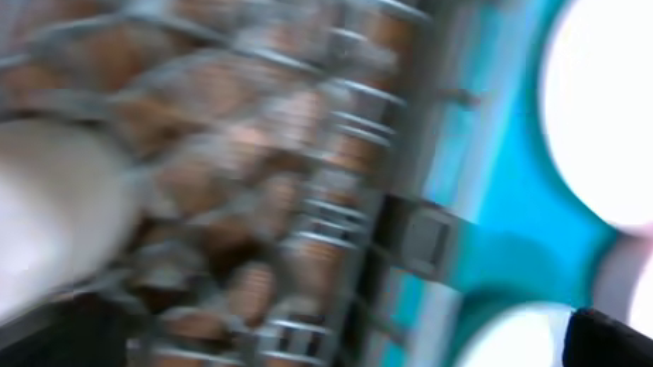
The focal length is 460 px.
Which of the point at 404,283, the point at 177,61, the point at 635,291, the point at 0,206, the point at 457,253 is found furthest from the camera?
the point at 635,291

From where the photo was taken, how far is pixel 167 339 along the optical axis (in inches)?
10.19

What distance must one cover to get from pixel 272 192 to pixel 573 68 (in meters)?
0.220

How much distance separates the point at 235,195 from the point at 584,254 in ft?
0.842

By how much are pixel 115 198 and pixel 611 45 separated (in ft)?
1.092

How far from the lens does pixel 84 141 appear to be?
220 mm

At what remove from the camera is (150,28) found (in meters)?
0.239

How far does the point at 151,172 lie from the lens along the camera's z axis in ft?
0.817

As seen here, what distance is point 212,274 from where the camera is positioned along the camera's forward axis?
0.865 ft

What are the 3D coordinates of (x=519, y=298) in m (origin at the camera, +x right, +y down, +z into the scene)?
(0.137, 0.082, 0.323)

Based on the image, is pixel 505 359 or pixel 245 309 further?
pixel 505 359

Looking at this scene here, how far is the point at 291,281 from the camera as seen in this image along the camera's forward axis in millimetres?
275

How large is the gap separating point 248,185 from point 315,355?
0.107 m

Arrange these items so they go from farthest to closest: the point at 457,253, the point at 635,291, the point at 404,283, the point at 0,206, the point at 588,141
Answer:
the point at 588,141
the point at 635,291
the point at 404,283
the point at 457,253
the point at 0,206

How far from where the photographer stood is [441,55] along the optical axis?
226mm

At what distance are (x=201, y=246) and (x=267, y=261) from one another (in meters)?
0.038

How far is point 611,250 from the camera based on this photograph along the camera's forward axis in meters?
0.335

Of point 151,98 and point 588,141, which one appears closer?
point 151,98

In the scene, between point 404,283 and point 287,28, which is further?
point 287,28

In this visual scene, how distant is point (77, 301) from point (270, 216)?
109 millimetres

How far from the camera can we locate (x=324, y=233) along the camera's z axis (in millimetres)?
271

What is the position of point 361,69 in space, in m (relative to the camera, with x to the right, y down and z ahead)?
(0.020, -0.066, 0.264)

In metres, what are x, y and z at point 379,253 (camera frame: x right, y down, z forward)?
(0.028, 0.037, 0.246)
